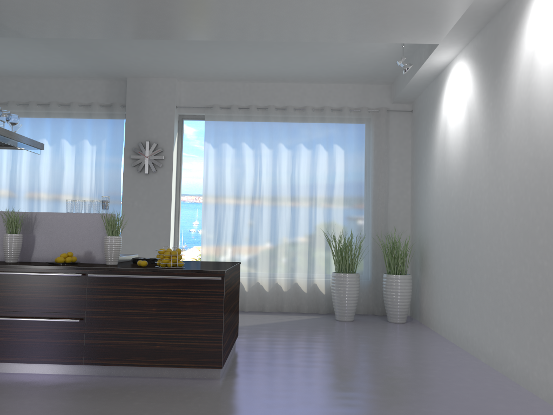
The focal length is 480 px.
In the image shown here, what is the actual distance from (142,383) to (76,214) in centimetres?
164

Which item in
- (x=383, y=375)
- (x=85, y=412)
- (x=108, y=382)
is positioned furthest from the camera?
(x=383, y=375)

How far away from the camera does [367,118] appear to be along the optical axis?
7.25m

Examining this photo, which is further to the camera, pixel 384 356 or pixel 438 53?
pixel 438 53

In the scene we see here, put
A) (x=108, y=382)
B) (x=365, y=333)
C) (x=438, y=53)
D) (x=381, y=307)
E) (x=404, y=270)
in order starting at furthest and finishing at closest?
(x=381, y=307), (x=404, y=270), (x=365, y=333), (x=438, y=53), (x=108, y=382)

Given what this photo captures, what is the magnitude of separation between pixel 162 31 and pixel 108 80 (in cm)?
294

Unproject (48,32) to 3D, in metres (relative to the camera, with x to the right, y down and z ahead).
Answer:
(-2.38, -1.82, 5.00)

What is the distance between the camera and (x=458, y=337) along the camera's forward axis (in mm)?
5155

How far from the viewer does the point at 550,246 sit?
340cm

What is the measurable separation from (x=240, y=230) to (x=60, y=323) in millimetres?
3691

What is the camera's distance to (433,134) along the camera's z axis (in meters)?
6.17

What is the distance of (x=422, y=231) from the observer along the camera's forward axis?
6.59 meters

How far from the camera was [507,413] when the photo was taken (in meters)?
3.16

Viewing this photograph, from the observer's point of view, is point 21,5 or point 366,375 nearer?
point 366,375

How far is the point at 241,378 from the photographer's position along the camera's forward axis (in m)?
3.80

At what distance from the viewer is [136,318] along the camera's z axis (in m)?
3.76

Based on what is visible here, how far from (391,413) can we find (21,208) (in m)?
6.41

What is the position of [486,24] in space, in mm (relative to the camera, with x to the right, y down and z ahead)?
(2009, -1751, 4573)

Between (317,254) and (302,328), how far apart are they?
152 centimetres

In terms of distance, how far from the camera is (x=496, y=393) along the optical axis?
11.7ft

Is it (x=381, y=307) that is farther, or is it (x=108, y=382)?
(x=381, y=307)

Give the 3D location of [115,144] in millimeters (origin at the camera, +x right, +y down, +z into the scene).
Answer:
(-2446, -958, 7291)

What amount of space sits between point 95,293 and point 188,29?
9.03ft
